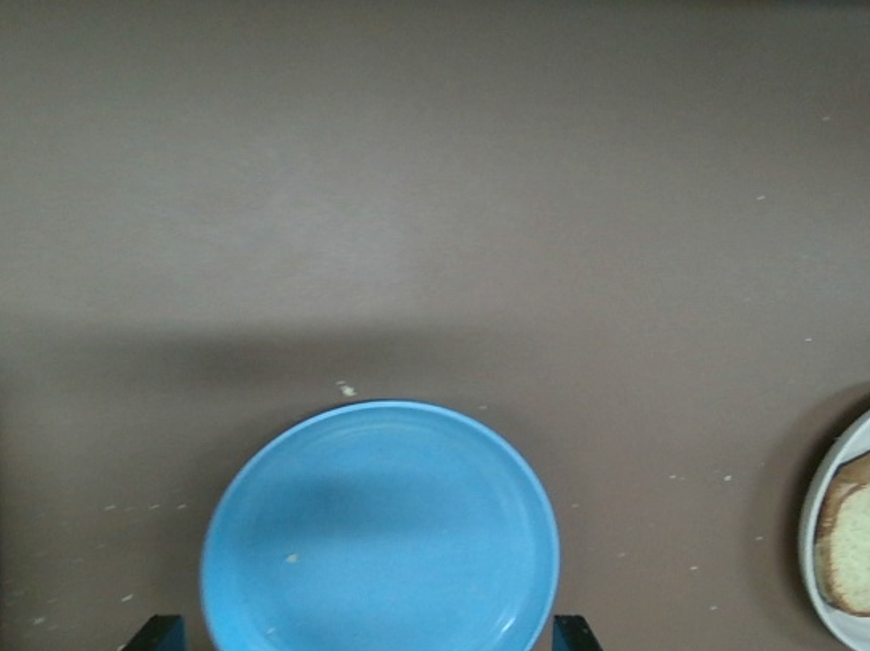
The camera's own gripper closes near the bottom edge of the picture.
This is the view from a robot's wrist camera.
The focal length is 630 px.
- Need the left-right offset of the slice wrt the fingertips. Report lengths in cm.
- I need to move sideways to line up with the slice, and the move is 30.4 cm to the right.
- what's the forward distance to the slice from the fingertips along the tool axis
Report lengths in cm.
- Only counting the approach direction, the slice is forward of the fingertip plane by 23.1 cm.
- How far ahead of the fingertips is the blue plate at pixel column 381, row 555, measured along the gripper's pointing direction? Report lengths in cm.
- Along where the gripper points, the separation between its tips and the blue plate is 19.6 cm.
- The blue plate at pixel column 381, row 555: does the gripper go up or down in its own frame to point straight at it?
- For pointing at the blue plate at pixel column 381, row 555, the required vertical shift in the tool frame is down.
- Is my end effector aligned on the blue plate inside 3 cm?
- No.
